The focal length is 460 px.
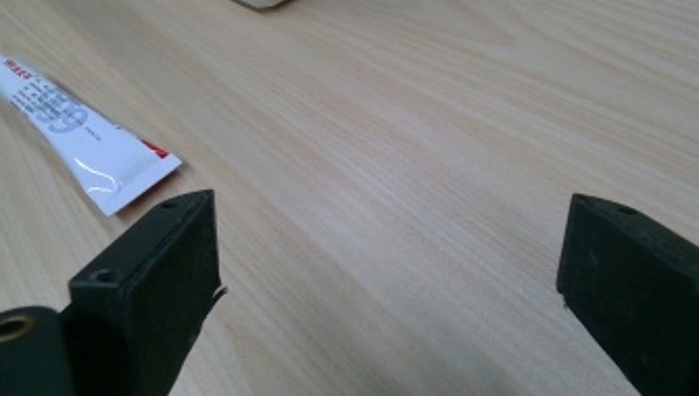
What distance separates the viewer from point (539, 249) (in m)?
0.149

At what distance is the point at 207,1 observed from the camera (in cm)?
26.1

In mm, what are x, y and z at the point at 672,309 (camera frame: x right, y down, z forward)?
(49, 17, 69)

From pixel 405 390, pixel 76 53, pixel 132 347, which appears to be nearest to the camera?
pixel 132 347

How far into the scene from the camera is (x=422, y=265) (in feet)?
0.493

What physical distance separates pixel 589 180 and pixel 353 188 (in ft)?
0.276

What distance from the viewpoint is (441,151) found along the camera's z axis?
17.6cm

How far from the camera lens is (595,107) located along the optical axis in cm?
17.9

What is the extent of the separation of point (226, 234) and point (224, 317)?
32mm

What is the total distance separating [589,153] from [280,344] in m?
0.129

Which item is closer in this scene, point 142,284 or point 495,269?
point 142,284

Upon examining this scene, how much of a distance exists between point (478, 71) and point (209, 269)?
0.152 metres

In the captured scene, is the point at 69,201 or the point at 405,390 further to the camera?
the point at 69,201

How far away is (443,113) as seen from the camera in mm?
187

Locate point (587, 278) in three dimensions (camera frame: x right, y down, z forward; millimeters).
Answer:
(46, 16, 89)

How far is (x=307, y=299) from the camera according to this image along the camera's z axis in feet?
0.487

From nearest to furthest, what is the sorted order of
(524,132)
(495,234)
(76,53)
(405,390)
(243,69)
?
(405,390)
(495,234)
(524,132)
(243,69)
(76,53)

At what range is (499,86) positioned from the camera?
0.629 ft

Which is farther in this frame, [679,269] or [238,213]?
[238,213]

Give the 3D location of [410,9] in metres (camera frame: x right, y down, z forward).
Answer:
(0.031, -0.098, 0.231)

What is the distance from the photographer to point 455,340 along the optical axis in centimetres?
13.6

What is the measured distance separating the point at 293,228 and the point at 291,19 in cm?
13.0

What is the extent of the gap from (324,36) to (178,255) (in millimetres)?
175
